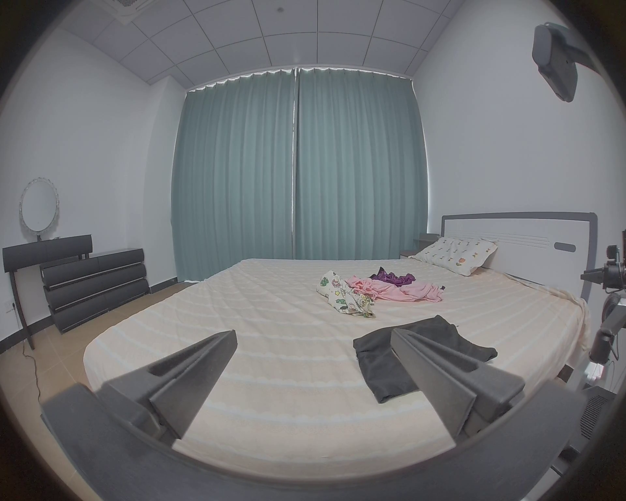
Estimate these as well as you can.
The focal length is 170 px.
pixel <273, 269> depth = 118 centimetres
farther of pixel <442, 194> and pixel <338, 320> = pixel <442, 194>
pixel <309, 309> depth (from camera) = 60 centimetres
